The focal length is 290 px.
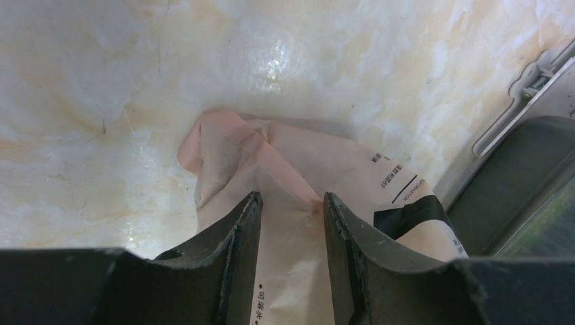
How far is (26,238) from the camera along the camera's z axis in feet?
0.467

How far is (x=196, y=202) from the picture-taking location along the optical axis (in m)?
0.174

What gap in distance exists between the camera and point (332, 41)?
159 millimetres

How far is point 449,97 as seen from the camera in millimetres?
224

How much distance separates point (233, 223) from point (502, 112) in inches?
10.95

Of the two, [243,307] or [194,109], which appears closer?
[243,307]

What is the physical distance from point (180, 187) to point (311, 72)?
0.098m

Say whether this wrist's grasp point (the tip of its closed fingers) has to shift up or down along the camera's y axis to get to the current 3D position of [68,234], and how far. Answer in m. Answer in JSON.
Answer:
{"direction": "down", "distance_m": 0.018}

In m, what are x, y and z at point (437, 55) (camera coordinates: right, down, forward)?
(0.098, -0.072, 0.196)

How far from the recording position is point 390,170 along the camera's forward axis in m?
0.177

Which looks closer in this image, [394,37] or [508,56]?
[394,37]

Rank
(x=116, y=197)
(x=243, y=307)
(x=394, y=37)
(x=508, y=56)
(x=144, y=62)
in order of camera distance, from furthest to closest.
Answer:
(x=508, y=56) → (x=394, y=37) → (x=116, y=197) → (x=144, y=62) → (x=243, y=307)

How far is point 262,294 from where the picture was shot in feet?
0.527

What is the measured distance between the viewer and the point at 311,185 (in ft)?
0.554

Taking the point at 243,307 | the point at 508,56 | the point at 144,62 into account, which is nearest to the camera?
the point at 243,307

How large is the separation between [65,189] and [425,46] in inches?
8.62

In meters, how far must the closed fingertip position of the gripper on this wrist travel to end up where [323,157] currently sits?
0.037

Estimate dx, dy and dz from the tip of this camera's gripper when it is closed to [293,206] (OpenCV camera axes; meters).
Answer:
(0.001, 0.003, 0.002)

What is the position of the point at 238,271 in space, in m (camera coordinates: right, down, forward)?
(-0.015, 0.031, 0.082)

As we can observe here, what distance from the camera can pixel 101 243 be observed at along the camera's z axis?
161mm

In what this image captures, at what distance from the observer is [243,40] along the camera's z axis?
0.139 meters

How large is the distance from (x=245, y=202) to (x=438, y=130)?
0.607 ft

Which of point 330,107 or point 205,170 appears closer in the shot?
point 205,170

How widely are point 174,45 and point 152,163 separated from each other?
0.198 ft

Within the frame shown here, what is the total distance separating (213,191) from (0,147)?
0.091 metres

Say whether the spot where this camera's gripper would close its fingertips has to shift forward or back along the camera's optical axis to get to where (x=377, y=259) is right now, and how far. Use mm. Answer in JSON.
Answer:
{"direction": "back", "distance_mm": 81}

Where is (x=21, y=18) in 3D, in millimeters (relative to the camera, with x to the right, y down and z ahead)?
(-96, -51, 103)
